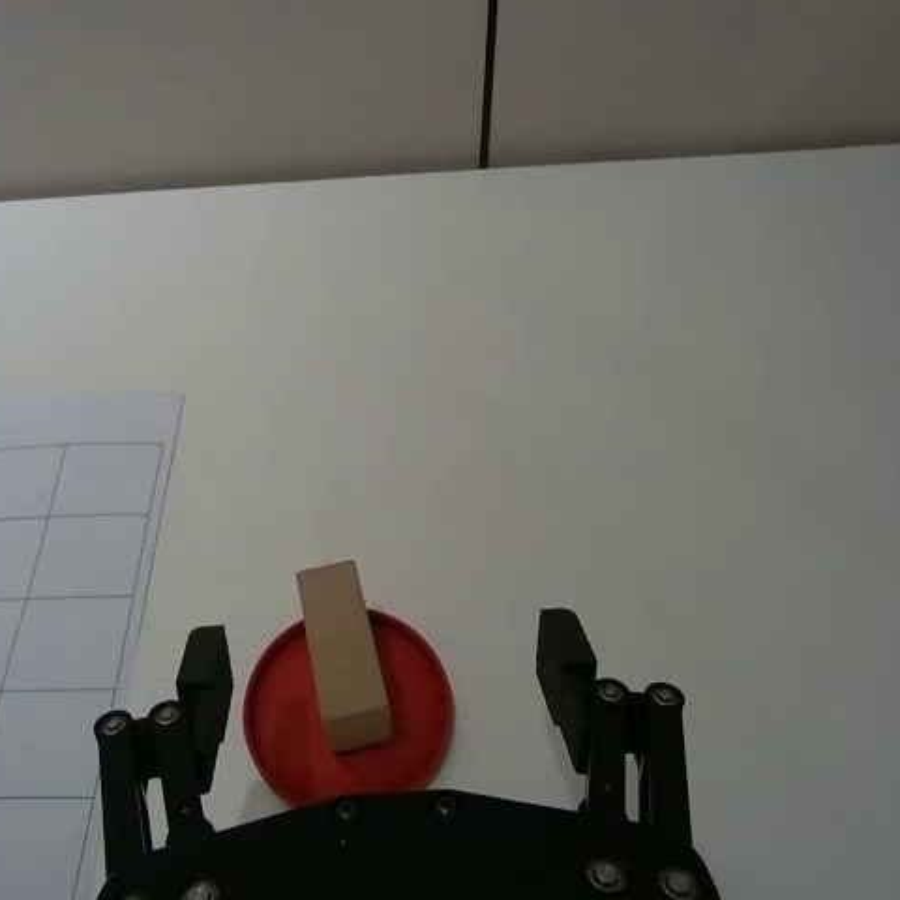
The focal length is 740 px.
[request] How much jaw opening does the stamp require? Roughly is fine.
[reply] 2 cm
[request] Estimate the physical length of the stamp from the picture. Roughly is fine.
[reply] 6 cm
